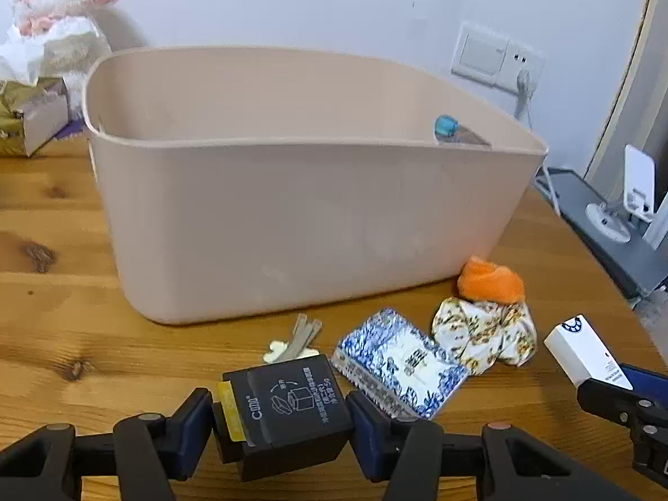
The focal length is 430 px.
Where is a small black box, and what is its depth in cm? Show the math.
Position in the image: (285, 415)
Opposite edges: (216, 431), (345, 404)
Span in the image = sqrt((345 - 216)**2 + (431 - 404)**2) = 132 px
True span ~ 4.1 cm
Distance = focal length * true span / span in the image = 430 * 4.1 / 132 = 13.4 cm
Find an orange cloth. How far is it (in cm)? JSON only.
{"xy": [489, 280], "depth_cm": 25.6}
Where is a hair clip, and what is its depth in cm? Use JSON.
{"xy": [299, 339], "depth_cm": 22.7}
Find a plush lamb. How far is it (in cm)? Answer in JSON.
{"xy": [59, 8], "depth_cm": 34.9}
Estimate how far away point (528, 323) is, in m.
0.24
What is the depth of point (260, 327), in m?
0.24
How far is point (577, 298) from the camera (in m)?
0.31
